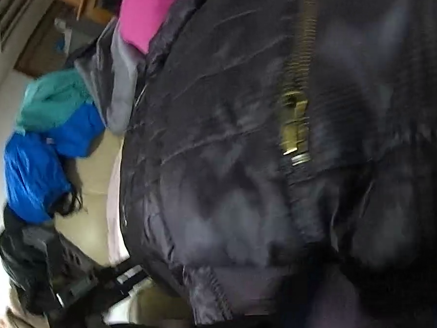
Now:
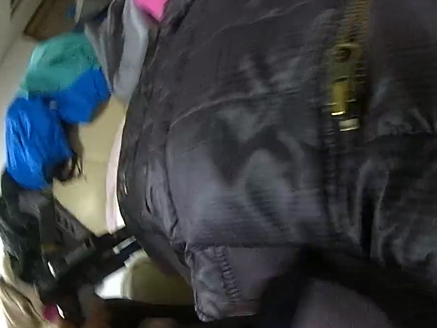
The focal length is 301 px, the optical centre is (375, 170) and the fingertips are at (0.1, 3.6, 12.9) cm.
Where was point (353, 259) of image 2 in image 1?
[320, 272]
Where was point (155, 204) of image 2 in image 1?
[153, 233]
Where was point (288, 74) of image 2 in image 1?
[250, 117]
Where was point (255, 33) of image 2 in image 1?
[223, 81]
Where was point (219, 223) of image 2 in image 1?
[207, 247]
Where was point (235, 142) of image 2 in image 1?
[214, 177]
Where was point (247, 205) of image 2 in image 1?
[227, 231]
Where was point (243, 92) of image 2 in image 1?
[217, 135]
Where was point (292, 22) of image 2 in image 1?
[251, 70]
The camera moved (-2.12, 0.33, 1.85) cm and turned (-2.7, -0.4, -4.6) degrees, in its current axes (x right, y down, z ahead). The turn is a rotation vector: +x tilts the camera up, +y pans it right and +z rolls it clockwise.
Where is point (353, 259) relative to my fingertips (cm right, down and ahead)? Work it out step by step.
In image 1: (320, 272)
Lens distortion: too large to triangulate
Depth ≈ 10.1 cm
Right of the camera = (x − centre x) × depth ÷ focal length = (353 − 375) × 10.1 ÷ 301 = -0.7 cm
Down from the camera = (y − centre y) × depth ÷ focal length = (259 − 170) × 10.1 ÷ 301 = 3.0 cm
From the fingertips = (right, down, depth) − fingertips = (-0.7, 3.0, 10.1) − (0.1, 3.6, 12.9) = (-0.8, -0.6, -2.8) cm
Is that point where the fingertips would close? maybe
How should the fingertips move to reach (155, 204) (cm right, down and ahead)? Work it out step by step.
In image 1: (153, 233)
Lens distortion: too large to triangulate
Depth ≈ 20.2 cm
Right of the camera ≈ -18.6 cm
Down from the camera ≈ 2.9 cm
From the fingertips = (right, down, depth) − fingertips = (-18.6, 2.9, 20.2) − (0.1, 3.6, 12.9) = (-18.7, -0.7, 7.3) cm
Is that point where the fingertips would close? no
